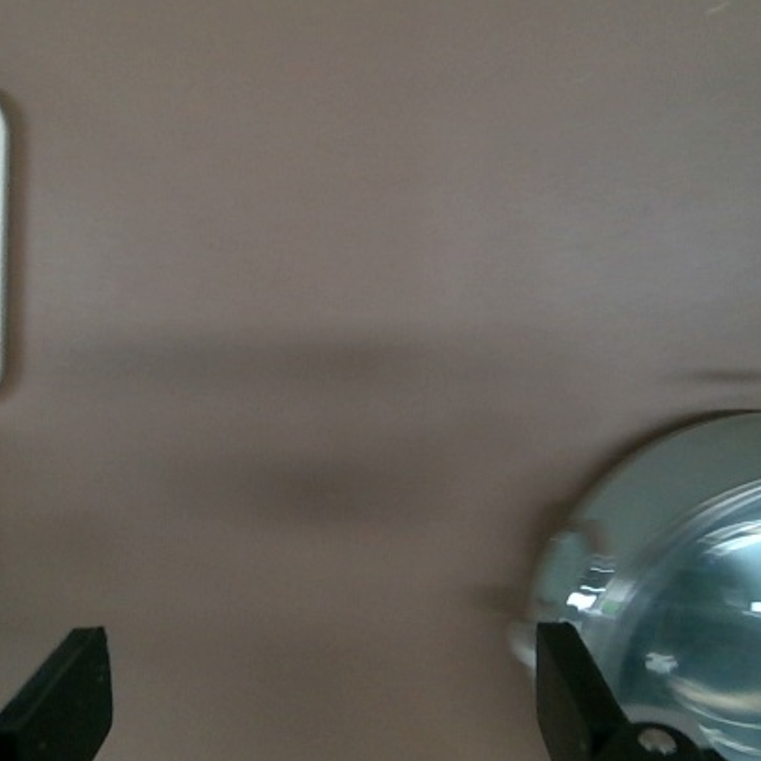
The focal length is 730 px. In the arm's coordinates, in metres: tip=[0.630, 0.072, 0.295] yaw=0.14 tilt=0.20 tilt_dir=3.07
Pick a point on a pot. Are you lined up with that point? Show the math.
Pot: pixel (760, 580)
Spot straight below the gripper: (439, 432)
Gap right in the image ≈ 0.178 m
Gap up in the image ≈ -0.074 m
Image right, in the arm's axes = (cos(yaw), sin(yaw)) = (cos(0.14), sin(0.14)) = (0.990, 0.140)
Image up, in the arm's axes = (-sin(yaw), cos(yaw)) = (-0.140, 0.990)
Move = gap right · image right + gap up · image up = 0.178 · (0.990, 0.140) + (-0.074) · (-0.140, 0.990) = (0.187, -0.048) m
Target = tip + move = (0.630, 0.072) + (0.187, -0.048) = (0.817, 0.024) m
Distance to move = √(0.187² + (-0.048)²) = 0.193 m
Lined up (within 0.02 m)? 0.193 ≥ 0.02, so no
